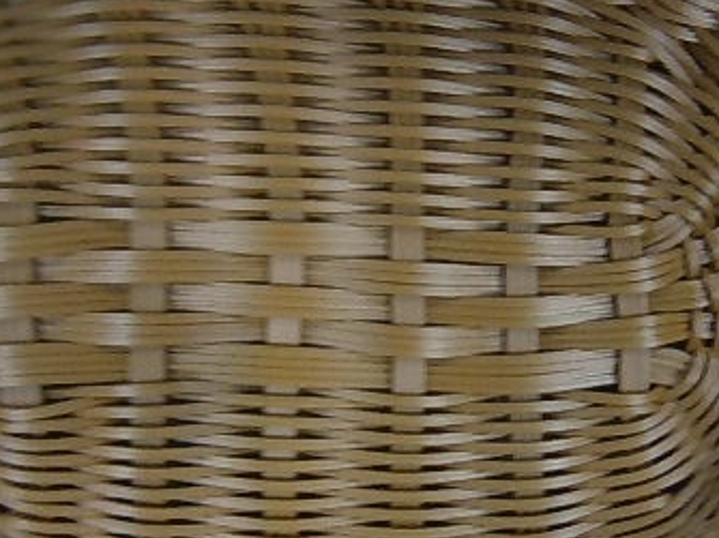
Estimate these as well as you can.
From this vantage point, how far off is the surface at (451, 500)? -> 273 millimetres
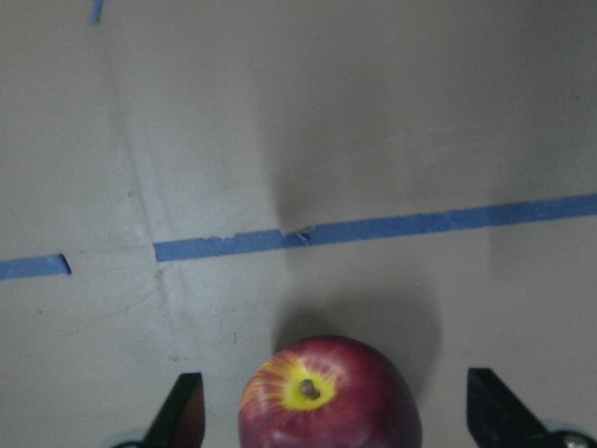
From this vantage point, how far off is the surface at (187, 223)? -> 196 millimetres
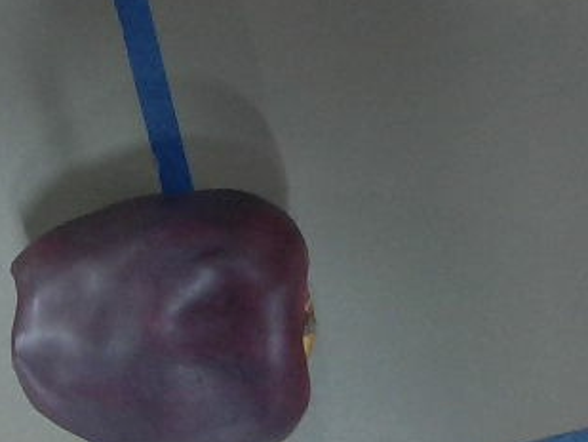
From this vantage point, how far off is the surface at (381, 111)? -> 274 millimetres
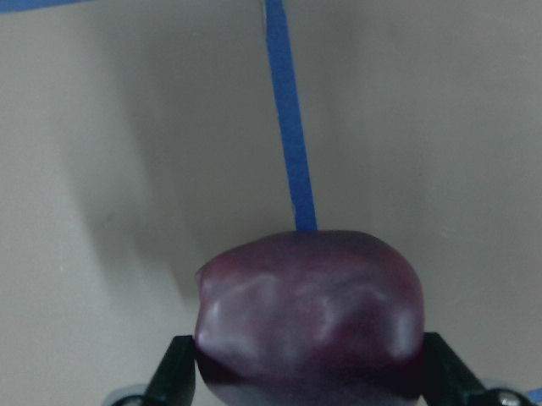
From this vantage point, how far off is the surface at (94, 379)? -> 185 millimetres
